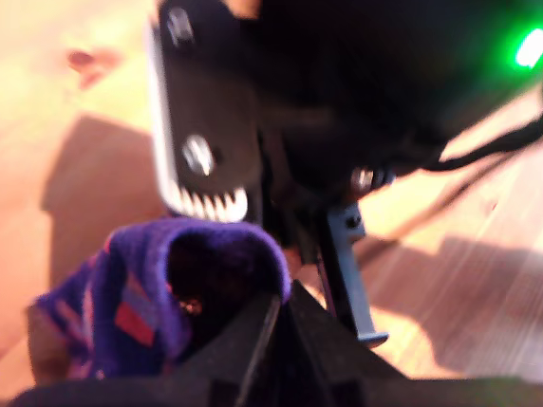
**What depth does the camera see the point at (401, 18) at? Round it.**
0.11 m.

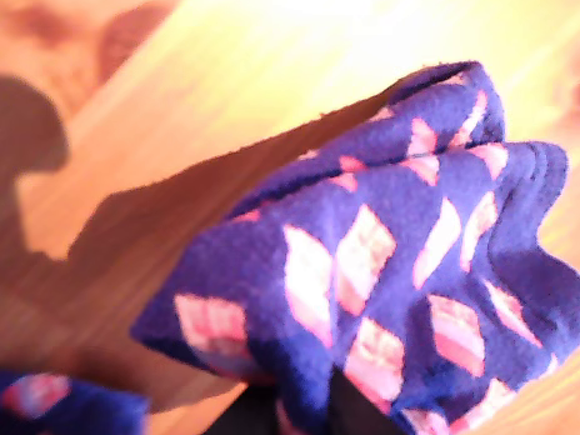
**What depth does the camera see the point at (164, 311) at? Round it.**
0.11 m.

